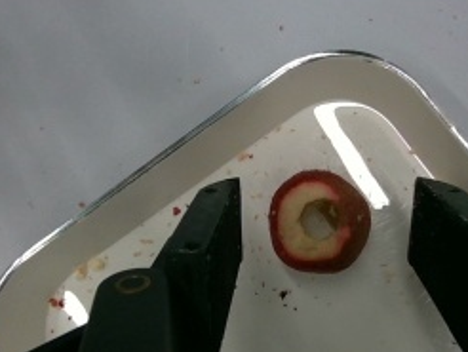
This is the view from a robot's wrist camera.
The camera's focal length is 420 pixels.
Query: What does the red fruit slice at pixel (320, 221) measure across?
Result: 27 mm
